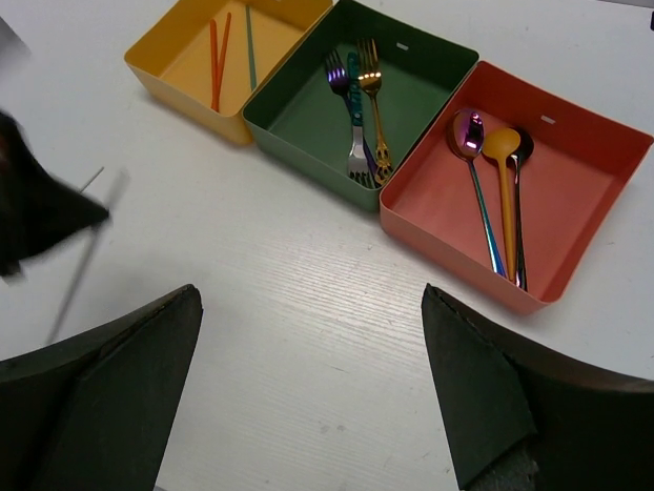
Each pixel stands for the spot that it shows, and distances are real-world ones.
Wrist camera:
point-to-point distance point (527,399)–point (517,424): 0.7 centimetres
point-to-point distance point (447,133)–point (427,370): 26.0 centimetres
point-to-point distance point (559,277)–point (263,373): 30.1 centimetres
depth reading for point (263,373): 40.5 centimetres
